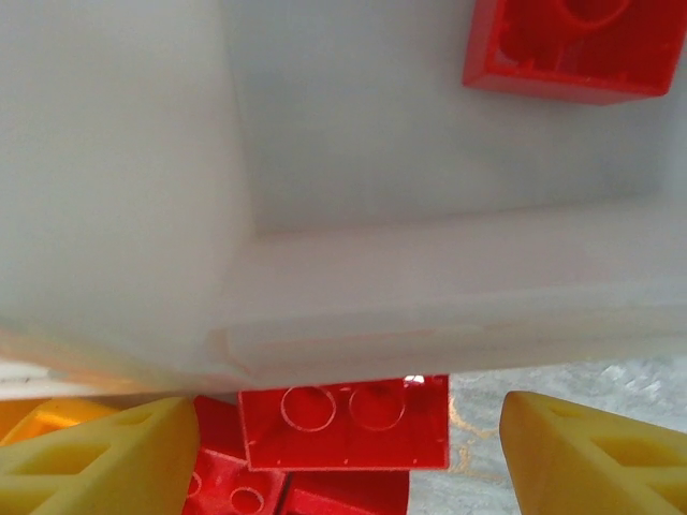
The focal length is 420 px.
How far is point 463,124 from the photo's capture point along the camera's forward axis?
9.9 centimetres

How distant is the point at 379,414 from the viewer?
3.77 inches

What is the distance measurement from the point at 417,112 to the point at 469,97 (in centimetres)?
1.2

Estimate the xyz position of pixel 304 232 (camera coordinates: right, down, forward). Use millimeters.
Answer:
(-10, -7, 108)

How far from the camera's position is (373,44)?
0.095m

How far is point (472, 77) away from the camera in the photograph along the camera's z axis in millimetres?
88

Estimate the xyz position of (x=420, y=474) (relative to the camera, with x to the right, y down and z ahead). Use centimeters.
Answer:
(2.3, 6.5, 12.5)

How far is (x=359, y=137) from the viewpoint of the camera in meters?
0.101

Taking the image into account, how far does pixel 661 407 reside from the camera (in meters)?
0.114

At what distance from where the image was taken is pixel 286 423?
0.099 meters

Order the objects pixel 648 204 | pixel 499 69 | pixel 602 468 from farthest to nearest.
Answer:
pixel 648 204, pixel 499 69, pixel 602 468

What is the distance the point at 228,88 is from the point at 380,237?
5.0cm

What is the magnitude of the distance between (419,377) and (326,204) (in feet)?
0.154

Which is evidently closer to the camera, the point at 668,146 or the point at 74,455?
the point at 74,455

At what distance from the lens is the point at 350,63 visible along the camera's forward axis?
97mm

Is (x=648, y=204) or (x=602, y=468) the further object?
(x=648, y=204)

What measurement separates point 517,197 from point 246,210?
0.068m
